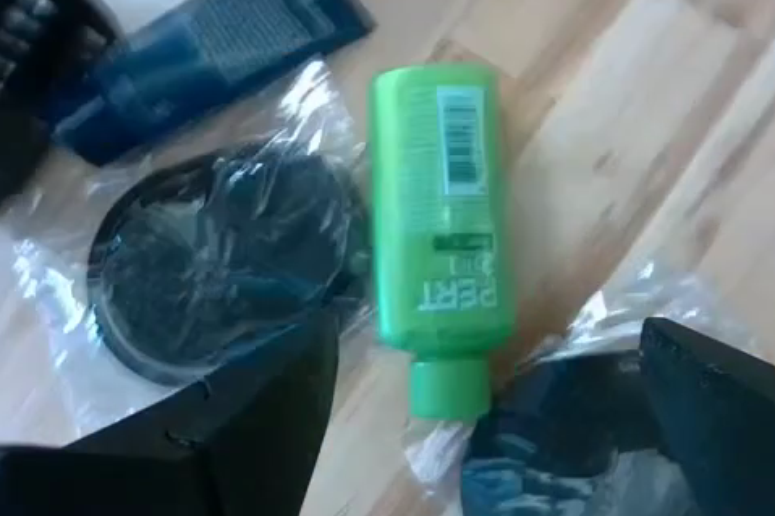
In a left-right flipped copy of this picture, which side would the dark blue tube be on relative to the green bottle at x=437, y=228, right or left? Right.
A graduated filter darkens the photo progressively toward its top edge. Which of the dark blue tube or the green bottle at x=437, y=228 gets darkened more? The dark blue tube.
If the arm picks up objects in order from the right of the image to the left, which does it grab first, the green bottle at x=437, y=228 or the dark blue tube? The green bottle.
